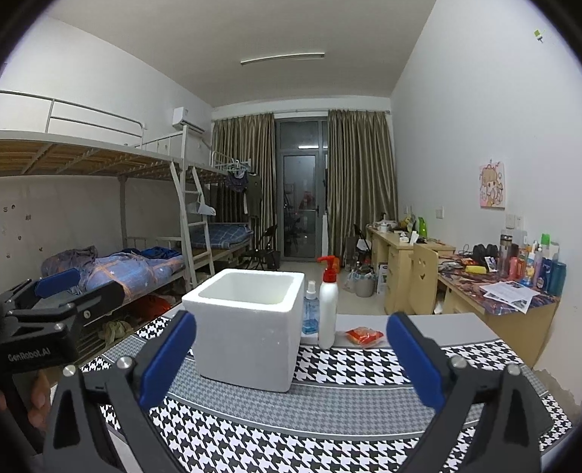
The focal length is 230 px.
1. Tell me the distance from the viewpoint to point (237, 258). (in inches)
141.1 inches
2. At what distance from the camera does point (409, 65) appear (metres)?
2.177 metres
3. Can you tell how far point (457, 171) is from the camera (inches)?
61.7 inches
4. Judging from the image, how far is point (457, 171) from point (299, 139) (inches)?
117.0 inches
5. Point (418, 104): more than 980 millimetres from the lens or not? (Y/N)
Y
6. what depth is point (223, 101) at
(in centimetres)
375.2 centimetres
